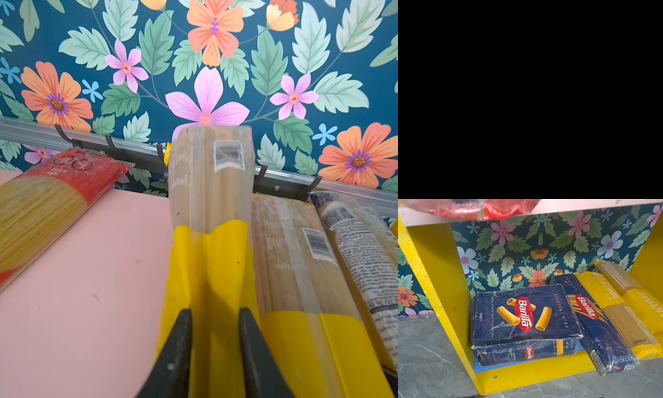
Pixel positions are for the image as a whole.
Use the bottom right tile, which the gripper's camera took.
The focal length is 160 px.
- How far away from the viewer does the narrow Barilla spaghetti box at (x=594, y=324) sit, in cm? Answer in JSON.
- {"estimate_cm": 32.7}
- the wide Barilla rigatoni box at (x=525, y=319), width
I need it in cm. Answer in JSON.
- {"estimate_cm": 19.8}
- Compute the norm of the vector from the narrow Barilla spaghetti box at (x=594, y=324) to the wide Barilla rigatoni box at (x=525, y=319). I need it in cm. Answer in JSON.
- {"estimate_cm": 14.4}
